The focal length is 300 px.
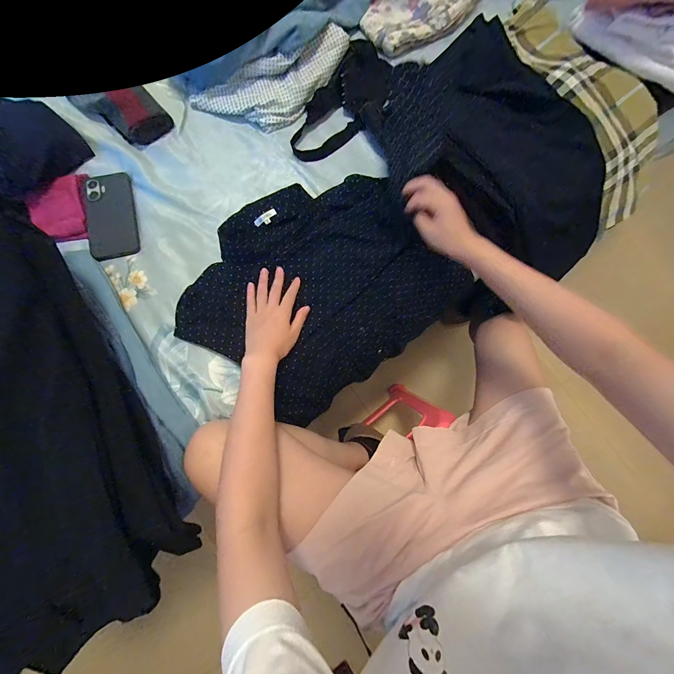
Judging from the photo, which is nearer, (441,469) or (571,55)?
(441,469)

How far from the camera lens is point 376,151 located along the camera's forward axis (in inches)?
21.95

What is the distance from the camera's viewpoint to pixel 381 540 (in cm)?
38.1

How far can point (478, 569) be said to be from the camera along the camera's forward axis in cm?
26.8

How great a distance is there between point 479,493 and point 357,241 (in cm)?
42.4

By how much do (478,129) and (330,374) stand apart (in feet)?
1.531

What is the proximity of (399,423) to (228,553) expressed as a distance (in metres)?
0.733

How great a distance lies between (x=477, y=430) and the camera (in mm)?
494

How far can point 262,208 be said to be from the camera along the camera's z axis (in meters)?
0.516

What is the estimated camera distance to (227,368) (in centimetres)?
47.7

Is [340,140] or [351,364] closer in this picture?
[351,364]

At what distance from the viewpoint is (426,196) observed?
1.350 feet

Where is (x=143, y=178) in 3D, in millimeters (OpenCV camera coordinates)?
(-352, -289, 541)

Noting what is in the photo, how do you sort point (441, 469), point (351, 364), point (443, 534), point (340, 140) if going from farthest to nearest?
point (340, 140) > point (351, 364) > point (441, 469) > point (443, 534)

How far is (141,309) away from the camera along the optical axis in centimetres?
49.3

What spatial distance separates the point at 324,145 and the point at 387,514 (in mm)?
629

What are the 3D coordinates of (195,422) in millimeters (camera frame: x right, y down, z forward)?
(-217, 130, 455)

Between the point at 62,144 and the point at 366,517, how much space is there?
794 mm

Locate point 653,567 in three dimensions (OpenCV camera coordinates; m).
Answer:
(0.200, 0.146, 0.187)

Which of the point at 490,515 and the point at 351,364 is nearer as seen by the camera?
the point at 490,515

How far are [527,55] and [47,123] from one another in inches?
34.99

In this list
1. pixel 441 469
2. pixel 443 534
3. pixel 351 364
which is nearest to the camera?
pixel 443 534

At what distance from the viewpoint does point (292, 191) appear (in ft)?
1.694
